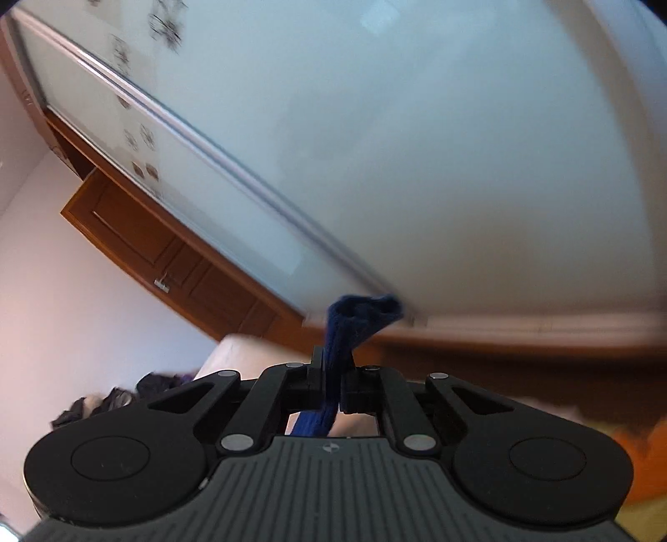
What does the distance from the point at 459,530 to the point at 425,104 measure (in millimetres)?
417

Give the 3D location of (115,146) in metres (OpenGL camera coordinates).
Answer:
(-0.864, 0.528, -0.945)

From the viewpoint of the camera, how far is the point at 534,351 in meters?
0.51

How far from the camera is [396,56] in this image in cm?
29.6

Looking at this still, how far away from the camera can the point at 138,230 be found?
214.4cm

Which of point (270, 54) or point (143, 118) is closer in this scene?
point (270, 54)

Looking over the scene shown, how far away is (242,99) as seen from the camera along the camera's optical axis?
0.46 meters

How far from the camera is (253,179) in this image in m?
0.67

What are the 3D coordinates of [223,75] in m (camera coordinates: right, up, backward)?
(-0.181, 0.343, -0.421)

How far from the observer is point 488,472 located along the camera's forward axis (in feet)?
0.14

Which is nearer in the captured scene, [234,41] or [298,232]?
[234,41]

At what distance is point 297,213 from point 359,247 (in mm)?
169

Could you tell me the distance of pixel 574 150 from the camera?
27.5 cm

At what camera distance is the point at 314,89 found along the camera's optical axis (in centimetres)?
38.9

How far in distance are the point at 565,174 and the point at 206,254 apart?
1.36 meters

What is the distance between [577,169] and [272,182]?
59.4 cm
